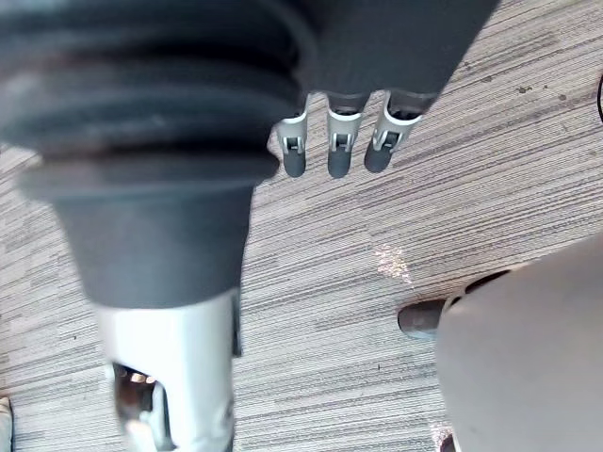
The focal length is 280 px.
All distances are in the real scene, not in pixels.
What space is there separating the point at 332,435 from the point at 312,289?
0.28 meters

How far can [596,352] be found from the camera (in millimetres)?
126

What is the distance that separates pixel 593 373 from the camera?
0.13 meters

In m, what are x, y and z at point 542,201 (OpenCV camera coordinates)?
(0.414, -0.058, 0.471)

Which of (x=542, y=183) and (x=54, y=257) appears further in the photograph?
(x=54, y=257)

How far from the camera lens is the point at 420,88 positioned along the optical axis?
0.09 meters

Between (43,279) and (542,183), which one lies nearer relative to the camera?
(542,183)

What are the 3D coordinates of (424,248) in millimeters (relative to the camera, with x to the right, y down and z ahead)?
(243, 21, 528)

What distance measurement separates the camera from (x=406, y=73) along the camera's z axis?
79 millimetres

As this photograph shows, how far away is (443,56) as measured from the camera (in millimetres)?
74

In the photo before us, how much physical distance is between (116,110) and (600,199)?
64.8 cm

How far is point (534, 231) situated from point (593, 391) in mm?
443

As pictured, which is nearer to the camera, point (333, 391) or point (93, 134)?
point (93, 134)

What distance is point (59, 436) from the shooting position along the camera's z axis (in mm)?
761

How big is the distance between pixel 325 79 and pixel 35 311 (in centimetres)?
122.5

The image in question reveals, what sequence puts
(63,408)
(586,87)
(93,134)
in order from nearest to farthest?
1. (93,134)
2. (586,87)
3. (63,408)

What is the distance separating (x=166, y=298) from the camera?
62 mm

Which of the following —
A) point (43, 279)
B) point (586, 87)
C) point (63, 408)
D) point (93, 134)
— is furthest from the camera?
point (43, 279)

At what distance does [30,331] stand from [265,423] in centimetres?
84.6

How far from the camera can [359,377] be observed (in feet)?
1.78

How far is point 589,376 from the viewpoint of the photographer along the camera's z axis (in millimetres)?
126

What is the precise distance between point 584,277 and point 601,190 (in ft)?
1.51

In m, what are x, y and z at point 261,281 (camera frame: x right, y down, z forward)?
(-0.071, 0.100, 0.642)
